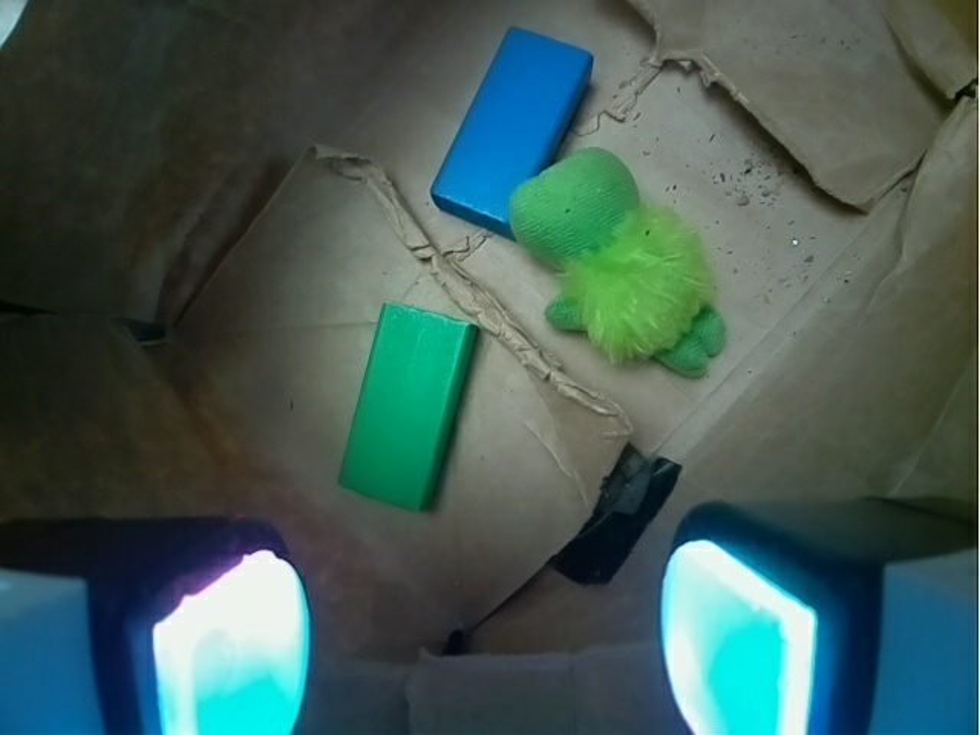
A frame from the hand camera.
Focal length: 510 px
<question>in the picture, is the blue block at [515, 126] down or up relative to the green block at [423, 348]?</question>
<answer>up</answer>
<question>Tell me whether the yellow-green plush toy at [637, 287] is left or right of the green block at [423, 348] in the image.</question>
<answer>right</answer>
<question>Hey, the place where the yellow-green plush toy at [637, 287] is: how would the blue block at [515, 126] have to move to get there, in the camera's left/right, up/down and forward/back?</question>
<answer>right 3.3 centimetres; down 5.8 centimetres; back 2.2 centimetres</answer>
